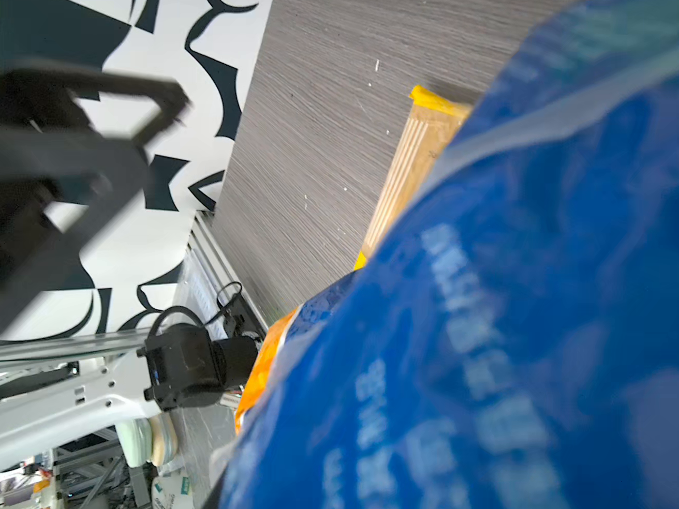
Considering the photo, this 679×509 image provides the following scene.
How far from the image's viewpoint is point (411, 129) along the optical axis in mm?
296

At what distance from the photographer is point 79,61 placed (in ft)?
1.48

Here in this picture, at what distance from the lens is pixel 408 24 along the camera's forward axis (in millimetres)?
324

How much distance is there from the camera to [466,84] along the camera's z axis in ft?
0.94

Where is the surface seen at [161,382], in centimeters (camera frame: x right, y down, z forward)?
(-19.9, 13.3, 38.2)

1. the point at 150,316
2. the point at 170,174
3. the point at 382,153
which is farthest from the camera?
the point at 150,316

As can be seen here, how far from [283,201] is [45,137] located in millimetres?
368

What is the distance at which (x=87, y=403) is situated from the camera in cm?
35.2

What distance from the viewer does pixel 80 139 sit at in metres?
0.10

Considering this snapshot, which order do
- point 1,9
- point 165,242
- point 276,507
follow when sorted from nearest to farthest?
point 276,507, point 1,9, point 165,242

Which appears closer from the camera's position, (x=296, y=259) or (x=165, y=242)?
(x=296, y=259)

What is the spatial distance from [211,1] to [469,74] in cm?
42.5

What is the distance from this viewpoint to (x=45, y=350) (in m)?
0.61

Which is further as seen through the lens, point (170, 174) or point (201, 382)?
point (170, 174)

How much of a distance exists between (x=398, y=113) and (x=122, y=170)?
0.27 m

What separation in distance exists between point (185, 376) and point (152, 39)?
44.0cm

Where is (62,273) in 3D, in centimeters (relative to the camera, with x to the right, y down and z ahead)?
(-9.6, 0.6, 11.6)

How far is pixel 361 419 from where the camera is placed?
2.49 inches

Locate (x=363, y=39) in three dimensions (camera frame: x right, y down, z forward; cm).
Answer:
(2.3, -21.2, 36.4)

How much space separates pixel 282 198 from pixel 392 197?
0.666 feet

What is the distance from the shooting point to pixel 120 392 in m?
0.36

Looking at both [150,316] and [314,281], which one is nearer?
[314,281]

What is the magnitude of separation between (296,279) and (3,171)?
35.2 centimetres
